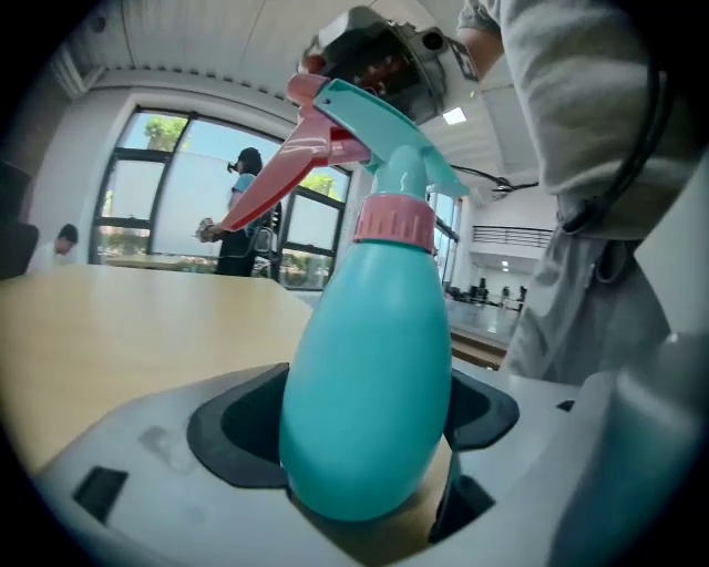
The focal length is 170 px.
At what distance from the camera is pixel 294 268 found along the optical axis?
259.3cm

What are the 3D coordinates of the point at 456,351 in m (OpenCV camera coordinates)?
(1.287, 0.887, 1.880)

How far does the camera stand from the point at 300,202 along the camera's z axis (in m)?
2.351

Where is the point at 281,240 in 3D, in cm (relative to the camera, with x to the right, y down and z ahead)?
(-110.8, -62.3, 231.8)

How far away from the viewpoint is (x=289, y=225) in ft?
7.632

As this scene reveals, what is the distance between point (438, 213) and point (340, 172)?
12.935 feet

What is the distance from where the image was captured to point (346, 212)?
278.9 centimetres

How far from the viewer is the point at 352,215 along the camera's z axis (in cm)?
265.2

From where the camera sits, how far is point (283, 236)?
2.313 m

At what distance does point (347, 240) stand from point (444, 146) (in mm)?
2137

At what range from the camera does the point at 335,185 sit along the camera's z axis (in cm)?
268.1

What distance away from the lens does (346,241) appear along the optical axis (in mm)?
2714

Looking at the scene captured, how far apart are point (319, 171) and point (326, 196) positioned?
45.5cm

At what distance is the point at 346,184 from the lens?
2.797 metres

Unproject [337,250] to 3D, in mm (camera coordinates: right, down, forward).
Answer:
(-340, -559, 2865)
